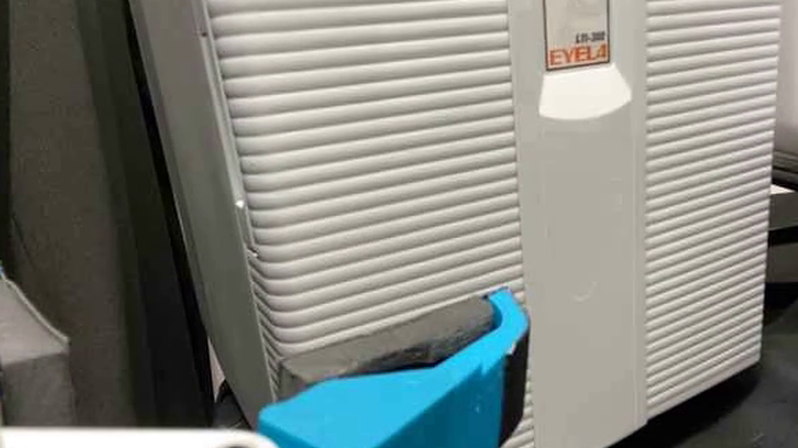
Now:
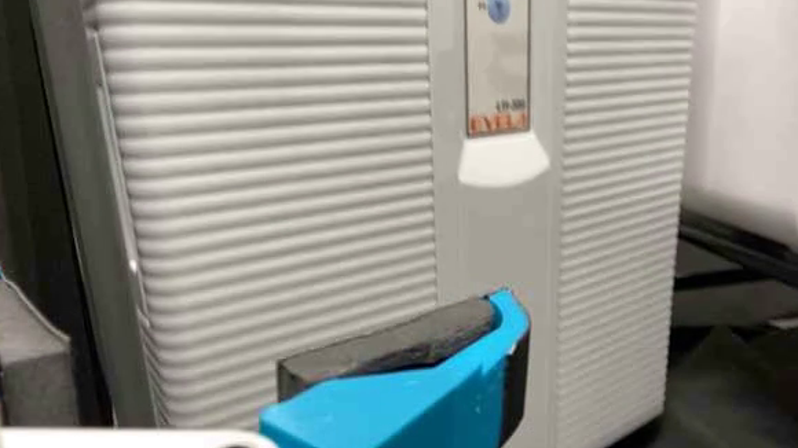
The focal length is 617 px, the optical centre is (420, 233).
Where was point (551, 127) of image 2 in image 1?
[632, 58]
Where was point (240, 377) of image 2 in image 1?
[336, 305]
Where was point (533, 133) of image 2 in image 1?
[614, 65]
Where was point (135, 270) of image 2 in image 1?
[242, 208]
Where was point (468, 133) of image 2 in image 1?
[547, 67]
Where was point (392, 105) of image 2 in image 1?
[471, 38]
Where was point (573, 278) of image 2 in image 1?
[660, 216]
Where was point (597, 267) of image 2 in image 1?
[686, 205]
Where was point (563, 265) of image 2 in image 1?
[649, 204]
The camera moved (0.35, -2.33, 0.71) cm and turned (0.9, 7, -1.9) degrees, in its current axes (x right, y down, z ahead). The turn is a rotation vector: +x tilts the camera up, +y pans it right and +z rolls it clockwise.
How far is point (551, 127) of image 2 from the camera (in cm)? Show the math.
Match in image 1: (632, 58)
Lens distortion: small
Corrected for the turn = (632, 58) rotated by (-0.9, -7, 1.9) degrees = (555, 80)
Disparity in y = 80 - 127 = -47 px
Pixels from centre = 80 - 233 = -153 px
Depth = (focal length · move down - pixels from centre · move ahead) / disparity = (617 · (-2.33) - (-153) · 0.71) / (-47) = (-1437.61 - (-108.63)) / (-47) = -1328.98 / (-47) = 28.3 cm
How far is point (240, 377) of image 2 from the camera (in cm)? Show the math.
Match in image 1: (336, 305)
Lens distortion: small
Corrected for the turn = (336, 305) rotated by (-0.9, -7, 1.9) degrees = (255, 313)
Disparity in y = 313 - 377 = -64 px
Pixels from centre = 313 - 233 = 80 px
Depth = (focal length · move down - pixels from centre · move ahead) / disparity = (617 · (-2.33) - 80 · 0.71) / (-64) = (-1437.61 - 56.8) / (-64) = -1494.41 / (-64) = 23.4 cm
